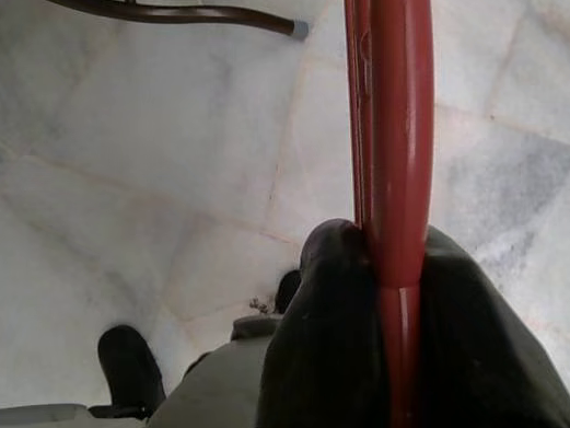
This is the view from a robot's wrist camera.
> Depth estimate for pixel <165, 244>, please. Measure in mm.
642 millimeters
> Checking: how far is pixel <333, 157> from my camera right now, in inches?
24.5 inches
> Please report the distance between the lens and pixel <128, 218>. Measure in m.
0.647 meters
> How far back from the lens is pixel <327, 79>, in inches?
24.6 inches
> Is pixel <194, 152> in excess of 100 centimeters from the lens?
No
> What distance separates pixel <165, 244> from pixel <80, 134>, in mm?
202 millimeters
